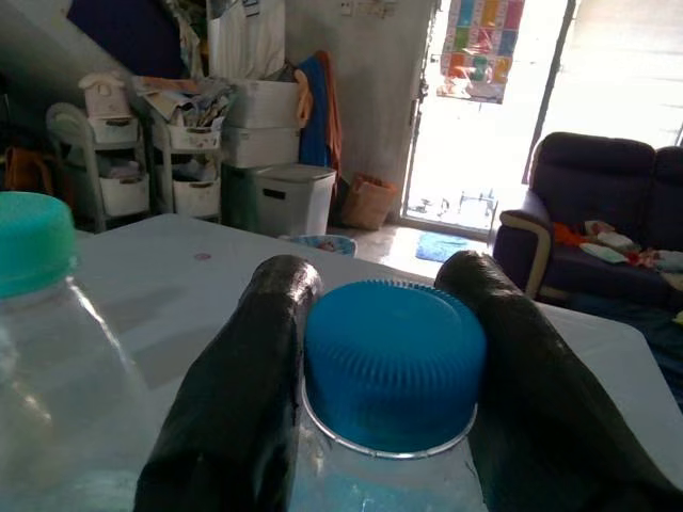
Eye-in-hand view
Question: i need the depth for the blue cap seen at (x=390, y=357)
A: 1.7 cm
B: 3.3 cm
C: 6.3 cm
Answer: C

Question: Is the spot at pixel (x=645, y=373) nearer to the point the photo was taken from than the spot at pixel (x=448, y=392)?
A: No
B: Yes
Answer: A

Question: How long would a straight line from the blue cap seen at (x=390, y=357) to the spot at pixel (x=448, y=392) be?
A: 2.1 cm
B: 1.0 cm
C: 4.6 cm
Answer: B

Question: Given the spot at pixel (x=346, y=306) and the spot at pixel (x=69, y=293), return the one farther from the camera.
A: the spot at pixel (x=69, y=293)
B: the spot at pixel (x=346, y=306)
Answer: A

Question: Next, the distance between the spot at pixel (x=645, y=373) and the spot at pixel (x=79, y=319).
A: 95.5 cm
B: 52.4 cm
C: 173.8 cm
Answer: B

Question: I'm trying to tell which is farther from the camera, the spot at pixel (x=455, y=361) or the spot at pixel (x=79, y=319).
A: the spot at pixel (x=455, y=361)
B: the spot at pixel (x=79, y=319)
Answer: B

